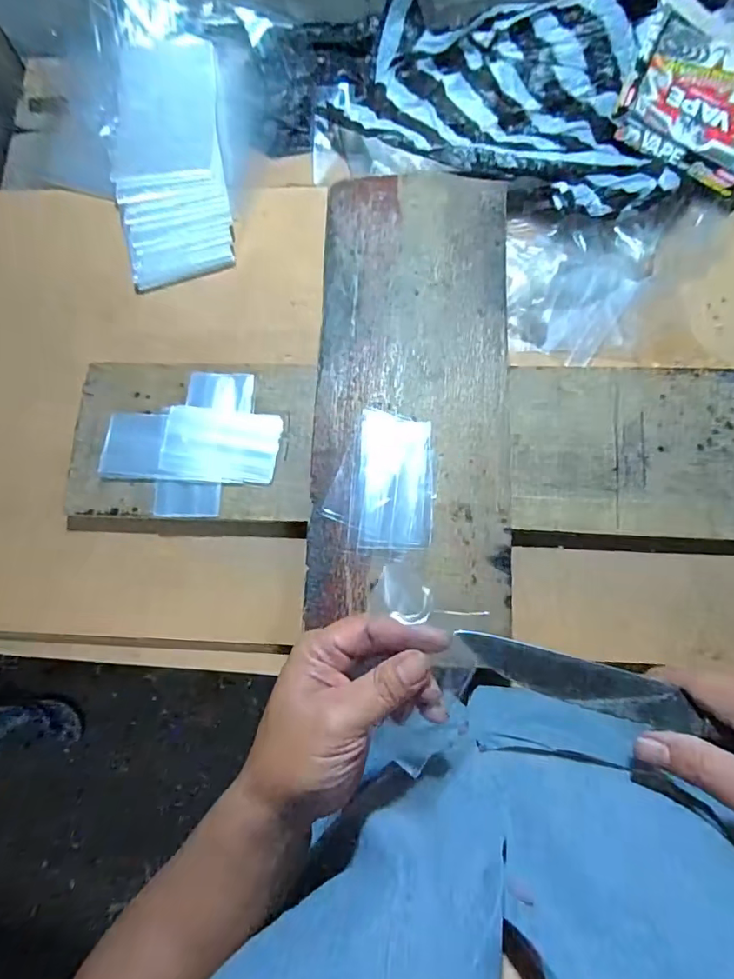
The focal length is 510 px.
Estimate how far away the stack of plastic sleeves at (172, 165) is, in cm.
57.9
